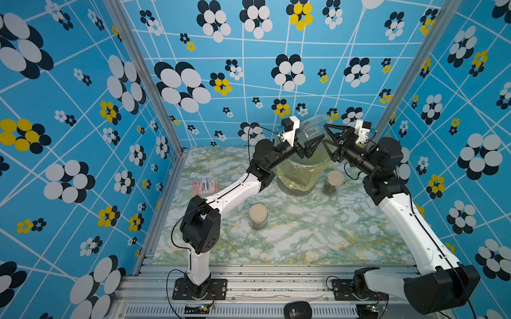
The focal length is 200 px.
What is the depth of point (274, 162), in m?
0.643
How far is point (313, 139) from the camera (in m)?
0.611
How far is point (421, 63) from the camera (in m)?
0.827
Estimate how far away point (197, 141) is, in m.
1.225
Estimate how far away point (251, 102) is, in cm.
102.8
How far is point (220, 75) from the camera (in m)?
0.915
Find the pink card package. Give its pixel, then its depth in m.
(206, 186), 1.030 m
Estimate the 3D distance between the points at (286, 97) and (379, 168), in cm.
62.6
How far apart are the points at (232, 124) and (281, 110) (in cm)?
29.3
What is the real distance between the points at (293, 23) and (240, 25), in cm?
20.9
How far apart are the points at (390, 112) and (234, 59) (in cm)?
82.0
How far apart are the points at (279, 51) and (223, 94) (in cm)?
33.4
